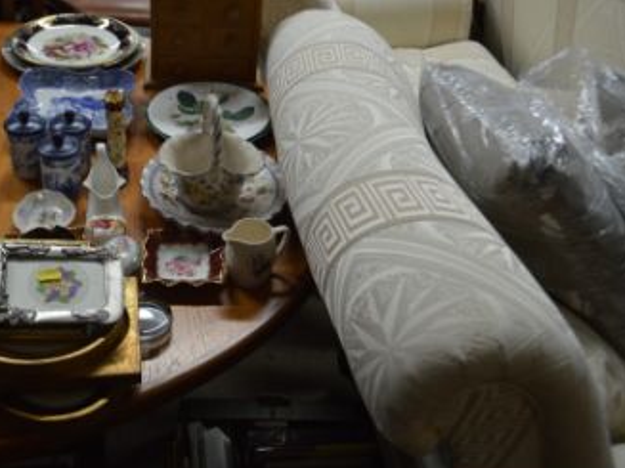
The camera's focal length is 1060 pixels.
How long is the decorative plate at <247, 203>, measured along its longest visible side?
(A) 0.12 meters
(B) 0.19 meters
(C) 0.31 meters
(D) 0.50 meters
(B)
Work out how far the decorative plate at <247, 203> is from the camera's viewpoint.
(A) 0.73 meters
(B) 1.43 meters
(B)
